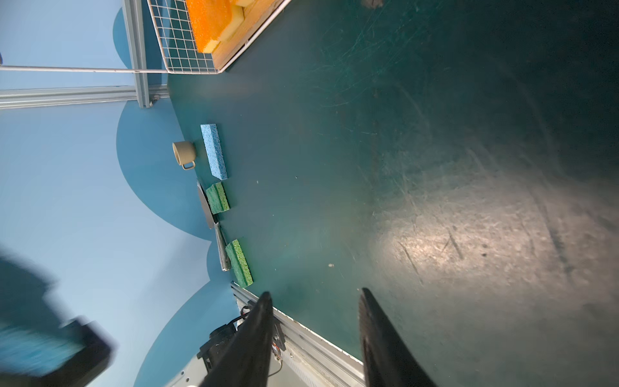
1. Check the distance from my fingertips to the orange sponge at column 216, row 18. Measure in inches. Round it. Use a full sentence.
The orange sponge at column 216, row 18 sits 13 inches from the gripper's fingertips.
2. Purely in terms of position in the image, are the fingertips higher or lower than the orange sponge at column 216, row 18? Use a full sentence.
The fingertips are lower in the image.
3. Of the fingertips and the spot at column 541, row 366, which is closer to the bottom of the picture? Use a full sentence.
The spot at column 541, row 366 is nearer the bottom of the picture than the fingertips.
